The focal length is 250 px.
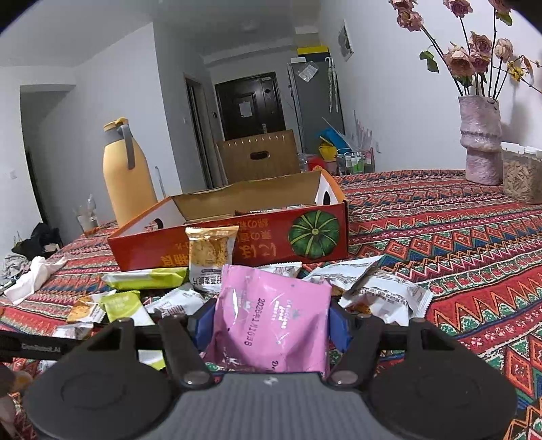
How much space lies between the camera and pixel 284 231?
0.911 feet

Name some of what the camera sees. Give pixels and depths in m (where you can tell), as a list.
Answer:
- pink snack packet (271, 325): 0.118 m
- clear container (522, 173)
- cracker packet (210, 257): 0.268 m

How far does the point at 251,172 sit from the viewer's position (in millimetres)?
1197

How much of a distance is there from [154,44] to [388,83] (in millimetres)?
2574

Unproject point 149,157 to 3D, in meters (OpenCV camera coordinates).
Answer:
(-1.433, -1.022, 2.595)

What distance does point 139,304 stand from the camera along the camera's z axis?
238mm

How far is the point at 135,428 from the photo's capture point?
3.5cm

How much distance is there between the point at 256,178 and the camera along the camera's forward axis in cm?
120.5

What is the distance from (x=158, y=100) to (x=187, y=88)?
0.990 metres

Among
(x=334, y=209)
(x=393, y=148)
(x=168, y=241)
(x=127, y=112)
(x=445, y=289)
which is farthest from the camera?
(x=127, y=112)

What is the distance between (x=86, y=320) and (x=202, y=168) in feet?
11.667

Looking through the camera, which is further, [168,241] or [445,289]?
[168,241]

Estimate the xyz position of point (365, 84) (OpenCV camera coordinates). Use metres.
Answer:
(0.741, -1.277, 1.613)

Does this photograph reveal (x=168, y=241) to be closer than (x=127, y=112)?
Yes

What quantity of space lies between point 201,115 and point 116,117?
1.531m

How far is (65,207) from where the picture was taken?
2873mm

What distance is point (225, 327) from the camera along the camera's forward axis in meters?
0.121

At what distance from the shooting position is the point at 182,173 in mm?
2809
